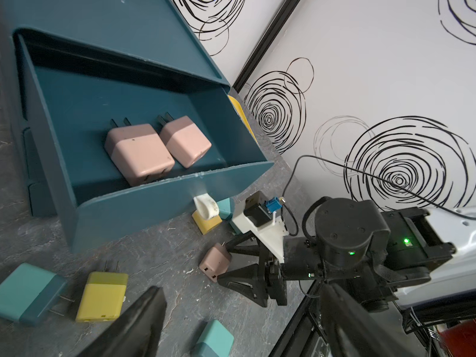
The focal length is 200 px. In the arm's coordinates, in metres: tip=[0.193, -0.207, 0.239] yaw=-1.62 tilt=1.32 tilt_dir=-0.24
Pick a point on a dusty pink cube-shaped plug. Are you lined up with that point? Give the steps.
Dusty pink cube-shaped plug: pixel (134, 146)
Where the gripper would land if it went straight down: (122, 352)
Offset right in the image ≈ -0.075 m (as if seen from straight overhead; perspective puts the point's pixel right of the landing spot)
Offset up in the image ≈ 0.108 m
Image right, in the arm's axes = (cos(yaw), sin(yaw)) = (cos(-1.62), sin(-1.62)) = (-0.049, -0.999)
Image up, in the arm's axes = (-sin(yaw), cos(yaw)) = (0.999, -0.049)
Move = offset right × image right + offset up × image up = -0.075 × (-0.049, -0.999) + 0.108 × (0.999, -0.049) = (0.112, 0.070) m
Target = tip + move = (0.193, -0.207) + (0.112, 0.070) = (0.305, -0.137) m
Length of the move = √(0.112² + 0.070²) = 0.132 m
Lined up (within 0.02 m)? 0.132 ≥ 0.02, so no
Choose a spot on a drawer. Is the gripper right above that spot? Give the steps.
Drawer: pixel (84, 86)
Where the gripper would land if it went straight down: (122, 352)
Offset right in the image ≈ -0.143 m
Offset up in the image ≈ 0.173 m
Image right, in the arm's axes = (cos(yaw), sin(yaw)) = (cos(-1.62), sin(-1.62)) = (-0.049, -0.999)
Image up, in the arm's axes = (-sin(yaw), cos(yaw)) = (0.999, -0.049)
Move = offset right × image right + offset up × image up = -0.143 × (-0.049, -0.999) + 0.173 × (0.999, -0.049) = (0.180, 0.134) m
Target = tip + move = (0.193, -0.207) + (0.180, 0.134) = (0.373, -0.073) m
Length of the move = √(0.180² + 0.134²) = 0.224 m
Lined up (within 0.02 m)? 0.224 ≥ 0.02, so no
